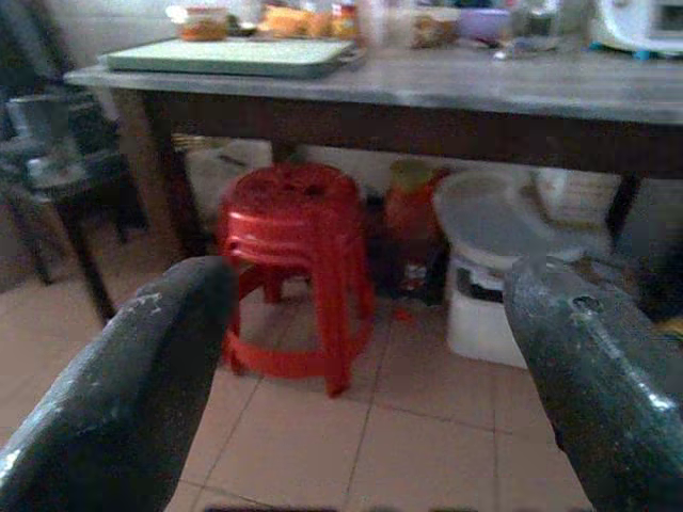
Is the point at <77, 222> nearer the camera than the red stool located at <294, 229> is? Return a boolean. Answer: False
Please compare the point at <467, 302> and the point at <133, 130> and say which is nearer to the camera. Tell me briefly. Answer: It looks like the point at <133, 130> is nearer.
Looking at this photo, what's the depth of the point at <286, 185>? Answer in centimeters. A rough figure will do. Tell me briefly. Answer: Estimated at 88 centimetres.
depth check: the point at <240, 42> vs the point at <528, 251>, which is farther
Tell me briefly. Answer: The point at <528, 251> lies farther out.
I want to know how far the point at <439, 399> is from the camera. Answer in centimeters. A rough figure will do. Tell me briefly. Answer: 96 centimetres or so.
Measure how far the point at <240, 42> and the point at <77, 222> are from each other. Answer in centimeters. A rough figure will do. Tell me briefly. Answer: The distance is about 55 centimetres.
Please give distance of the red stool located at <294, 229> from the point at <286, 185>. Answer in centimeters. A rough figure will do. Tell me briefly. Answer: About 14 centimetres.
